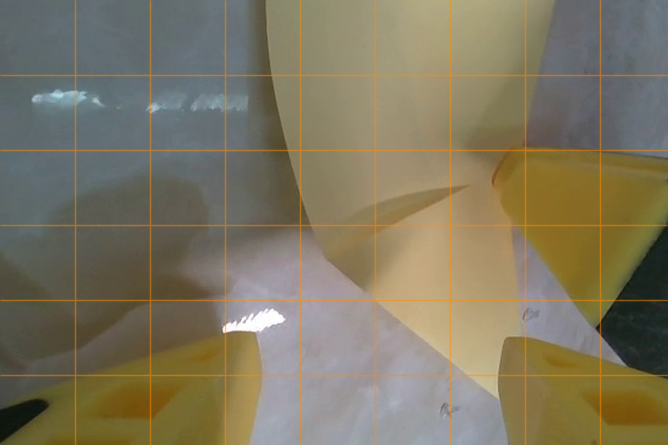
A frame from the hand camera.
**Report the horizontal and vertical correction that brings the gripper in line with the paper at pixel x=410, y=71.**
0.007 m right and 0.045 m up should do it.

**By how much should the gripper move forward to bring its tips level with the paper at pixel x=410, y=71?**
Around 0.047 m to go.

